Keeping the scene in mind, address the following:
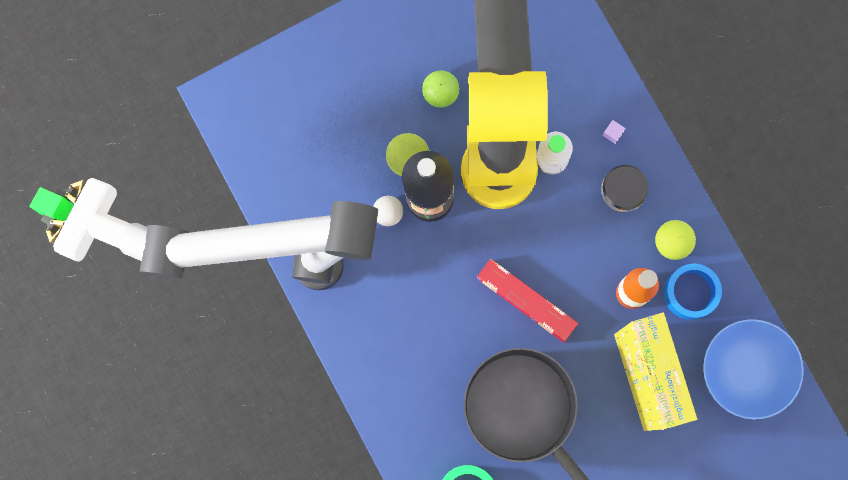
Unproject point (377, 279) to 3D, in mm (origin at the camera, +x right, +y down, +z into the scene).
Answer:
(-87, 74, 2700)

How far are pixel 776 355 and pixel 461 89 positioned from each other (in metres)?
0.764

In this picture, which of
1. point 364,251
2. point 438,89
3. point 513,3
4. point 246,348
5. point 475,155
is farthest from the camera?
point 246,348

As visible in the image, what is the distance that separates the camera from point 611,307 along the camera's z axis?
2.682 meters

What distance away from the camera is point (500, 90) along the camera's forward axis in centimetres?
219.5

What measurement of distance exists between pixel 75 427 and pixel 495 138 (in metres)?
1.657

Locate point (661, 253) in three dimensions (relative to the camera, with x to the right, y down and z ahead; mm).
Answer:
(436, 25, 2661)

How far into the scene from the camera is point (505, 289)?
2656 millimetres

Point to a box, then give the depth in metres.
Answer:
(527, 300), 2.652 metres

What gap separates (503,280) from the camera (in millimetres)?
2659

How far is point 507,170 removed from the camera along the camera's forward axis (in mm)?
2502

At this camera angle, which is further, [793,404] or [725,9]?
[725,9]

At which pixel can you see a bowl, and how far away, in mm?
(753,369), 2656 mm

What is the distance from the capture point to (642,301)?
254.4 centimetres

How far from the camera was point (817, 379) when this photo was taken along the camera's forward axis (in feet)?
11.243

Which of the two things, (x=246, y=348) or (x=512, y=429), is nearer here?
(x=512, y=429)

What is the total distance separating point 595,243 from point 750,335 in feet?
1.077

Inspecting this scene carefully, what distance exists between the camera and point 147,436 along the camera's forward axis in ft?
11.303

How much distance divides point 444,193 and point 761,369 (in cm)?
68.6
